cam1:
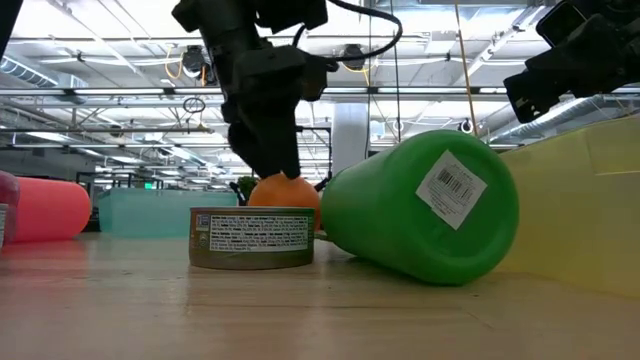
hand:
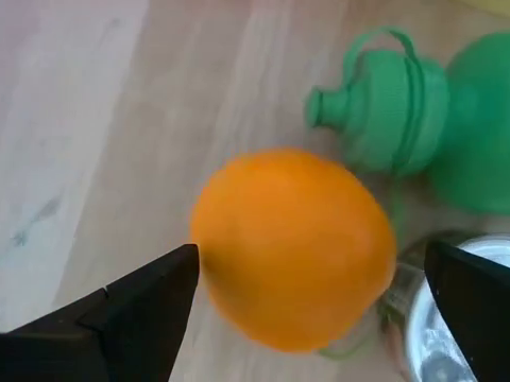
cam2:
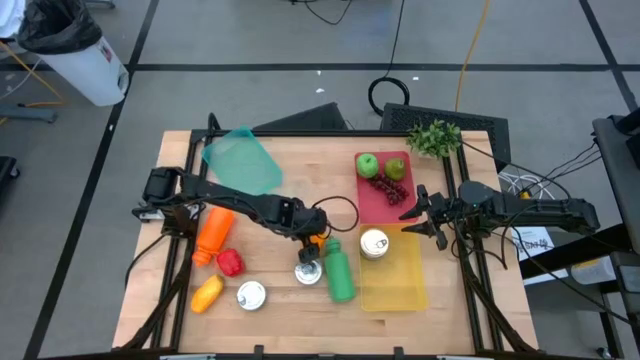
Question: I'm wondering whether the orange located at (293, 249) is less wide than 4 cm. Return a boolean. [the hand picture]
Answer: False

